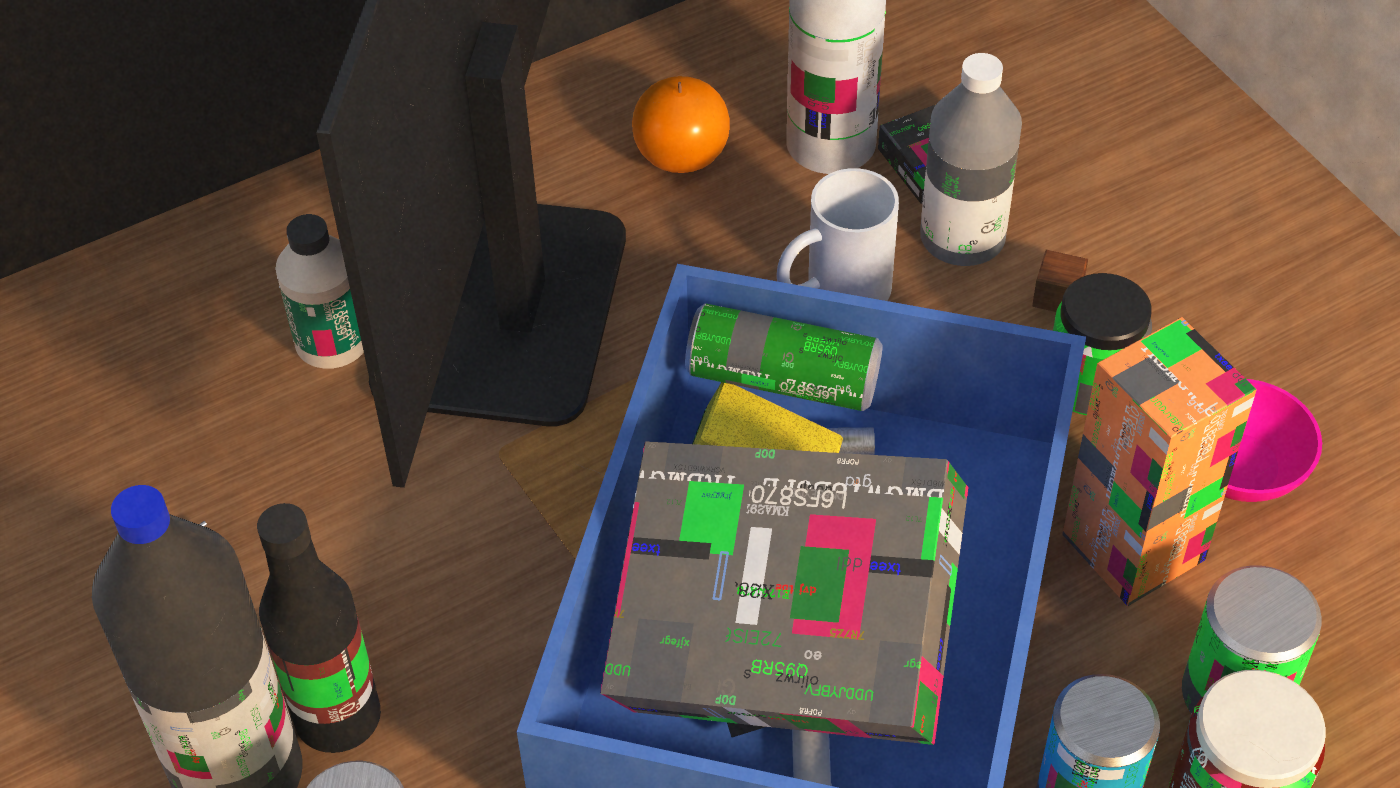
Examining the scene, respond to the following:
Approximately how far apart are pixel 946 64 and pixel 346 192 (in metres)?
0.793

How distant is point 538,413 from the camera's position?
1.649 m

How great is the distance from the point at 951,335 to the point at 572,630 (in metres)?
0.360

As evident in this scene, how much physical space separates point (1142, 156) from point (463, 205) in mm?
612

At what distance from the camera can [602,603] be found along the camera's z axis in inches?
59.17

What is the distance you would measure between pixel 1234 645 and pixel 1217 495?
0.135 meters

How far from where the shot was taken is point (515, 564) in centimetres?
157.7

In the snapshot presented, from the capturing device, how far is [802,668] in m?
1.356

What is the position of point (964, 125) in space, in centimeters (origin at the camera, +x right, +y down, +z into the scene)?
(20.0, -20.3, 164.3)

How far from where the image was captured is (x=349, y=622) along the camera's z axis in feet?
4.565

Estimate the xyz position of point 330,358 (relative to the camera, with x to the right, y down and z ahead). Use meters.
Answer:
(-0.286, -0.027, 1.684)

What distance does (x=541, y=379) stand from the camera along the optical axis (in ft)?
5.476

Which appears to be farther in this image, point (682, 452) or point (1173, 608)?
point (1173, 608)

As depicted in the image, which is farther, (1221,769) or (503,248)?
(503,248)

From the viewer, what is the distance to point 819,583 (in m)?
1.371

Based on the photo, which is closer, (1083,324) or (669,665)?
(669,665)

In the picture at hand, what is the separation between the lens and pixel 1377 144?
1.737 metres
